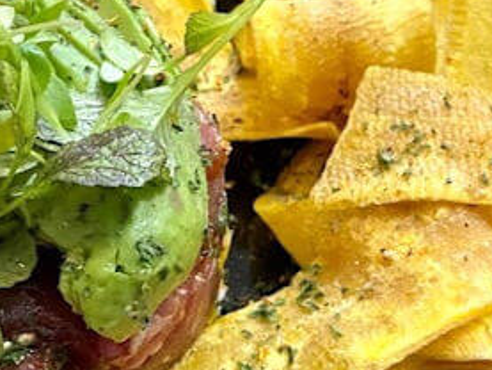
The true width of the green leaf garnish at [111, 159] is 1.5 centimetres.
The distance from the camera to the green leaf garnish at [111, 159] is 44.8 centimetres.
